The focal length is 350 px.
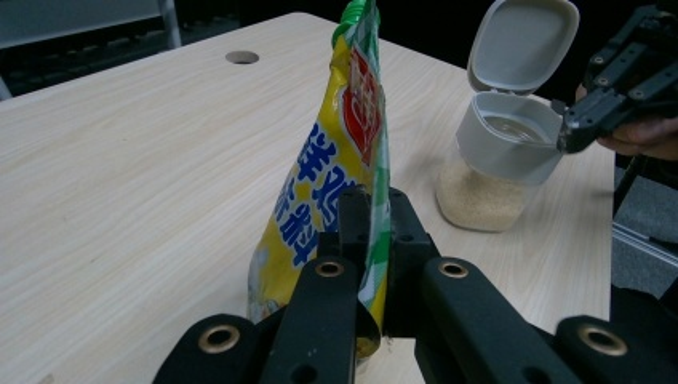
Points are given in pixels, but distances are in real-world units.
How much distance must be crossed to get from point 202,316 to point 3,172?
234mm

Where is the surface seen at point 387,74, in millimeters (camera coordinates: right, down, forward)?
(75, -184, 541)

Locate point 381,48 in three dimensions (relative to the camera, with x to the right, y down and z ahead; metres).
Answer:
(0.074, -0.254, 0.614)

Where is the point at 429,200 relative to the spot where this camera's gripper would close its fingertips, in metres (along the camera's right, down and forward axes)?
(0.080, 0.001, 0.233)

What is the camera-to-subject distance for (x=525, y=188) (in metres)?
0.28

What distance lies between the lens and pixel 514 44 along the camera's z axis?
0.29 meters

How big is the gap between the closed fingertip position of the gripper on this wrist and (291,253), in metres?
0.06

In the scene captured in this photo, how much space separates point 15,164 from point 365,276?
37.9 centimetres

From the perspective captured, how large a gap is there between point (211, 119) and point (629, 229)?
5.147 ft

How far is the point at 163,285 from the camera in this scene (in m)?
0.24

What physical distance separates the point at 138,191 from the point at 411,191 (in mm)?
255

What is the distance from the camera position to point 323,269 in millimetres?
74

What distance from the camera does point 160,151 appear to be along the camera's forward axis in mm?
346

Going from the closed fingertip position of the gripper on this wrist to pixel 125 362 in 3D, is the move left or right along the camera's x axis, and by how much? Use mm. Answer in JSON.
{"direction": "left", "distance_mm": 138}

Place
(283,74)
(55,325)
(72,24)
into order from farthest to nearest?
(72,24) → (283,74) → (55,325)

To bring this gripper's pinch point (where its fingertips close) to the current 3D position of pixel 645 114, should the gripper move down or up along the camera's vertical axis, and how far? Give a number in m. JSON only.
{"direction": "up", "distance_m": 0.057}

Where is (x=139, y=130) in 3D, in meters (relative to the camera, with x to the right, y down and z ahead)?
(-0.212, -0.066, 0.367)

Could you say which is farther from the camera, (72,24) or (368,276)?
(72,24)

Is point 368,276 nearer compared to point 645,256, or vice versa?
point 368,276

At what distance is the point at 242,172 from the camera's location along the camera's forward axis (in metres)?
0.34

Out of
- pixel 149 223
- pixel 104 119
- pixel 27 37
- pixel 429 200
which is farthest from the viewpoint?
pixel 27 37

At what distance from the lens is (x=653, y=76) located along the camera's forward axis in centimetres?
21.7

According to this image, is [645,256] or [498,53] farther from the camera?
[645,256]

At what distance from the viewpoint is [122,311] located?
22.9 centimetres

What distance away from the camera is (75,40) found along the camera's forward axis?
5.991 feet

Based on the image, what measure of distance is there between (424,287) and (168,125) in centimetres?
38.2

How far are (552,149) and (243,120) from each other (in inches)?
12.21
